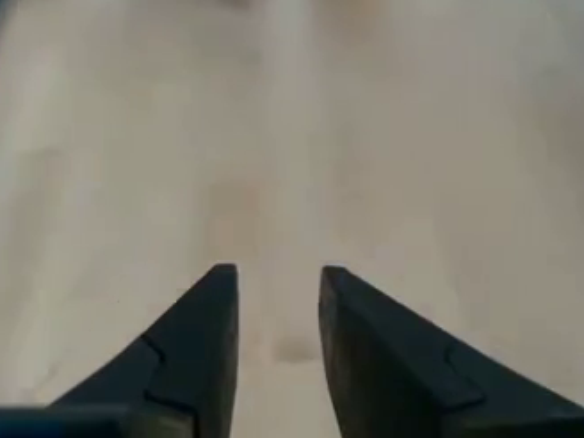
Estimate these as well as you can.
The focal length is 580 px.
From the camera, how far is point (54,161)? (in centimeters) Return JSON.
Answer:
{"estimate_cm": 38.5}
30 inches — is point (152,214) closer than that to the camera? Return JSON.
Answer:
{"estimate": true}
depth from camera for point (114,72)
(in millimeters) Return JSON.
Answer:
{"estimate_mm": 445}
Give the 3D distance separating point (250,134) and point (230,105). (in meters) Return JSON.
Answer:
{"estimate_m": 0.034}
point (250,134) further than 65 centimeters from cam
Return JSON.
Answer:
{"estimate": false}
